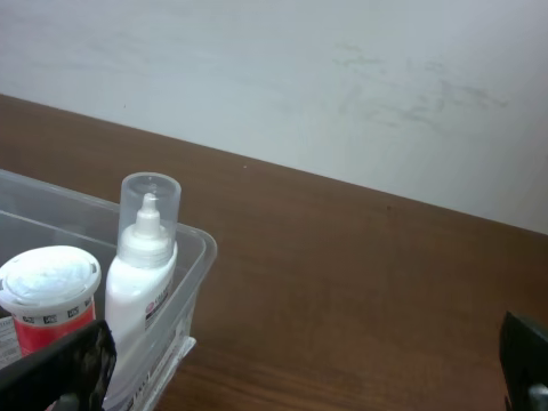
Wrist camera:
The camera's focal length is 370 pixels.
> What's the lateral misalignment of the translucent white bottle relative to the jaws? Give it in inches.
left 3.1 inches
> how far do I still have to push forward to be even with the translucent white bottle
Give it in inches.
about 3.2 inches
